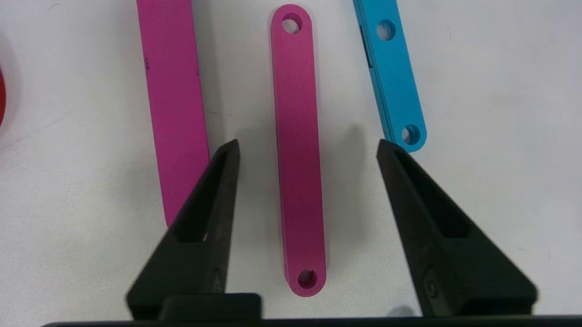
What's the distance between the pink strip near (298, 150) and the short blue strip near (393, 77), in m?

about 0.058 meters

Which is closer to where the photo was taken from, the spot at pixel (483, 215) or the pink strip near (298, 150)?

the pink strip near (298, 150)

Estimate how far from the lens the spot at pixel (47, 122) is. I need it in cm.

about 11.4 centimeters

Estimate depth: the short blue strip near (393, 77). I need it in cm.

about 13.9 centimeters

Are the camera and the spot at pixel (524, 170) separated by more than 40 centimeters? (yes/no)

no

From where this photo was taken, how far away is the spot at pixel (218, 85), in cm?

about 12.8 centimeters

